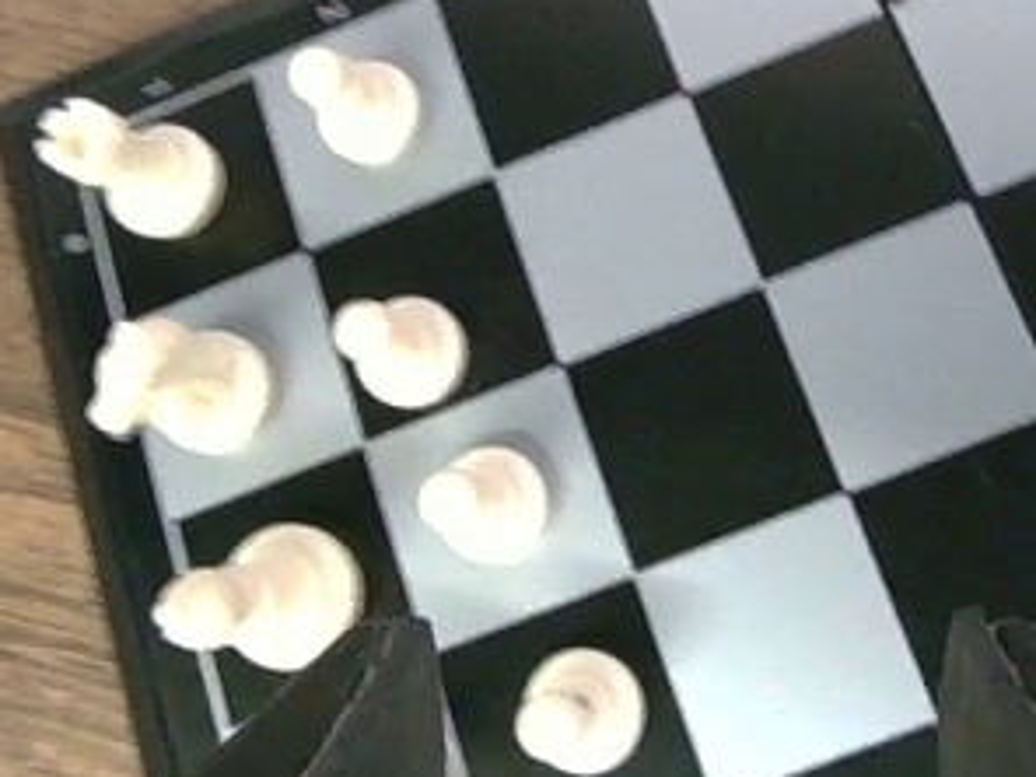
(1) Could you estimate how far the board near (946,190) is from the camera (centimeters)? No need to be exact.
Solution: 20 cm
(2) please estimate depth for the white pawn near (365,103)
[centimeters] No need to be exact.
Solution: 20 cm
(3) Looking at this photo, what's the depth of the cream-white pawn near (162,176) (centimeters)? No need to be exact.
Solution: 21 cm
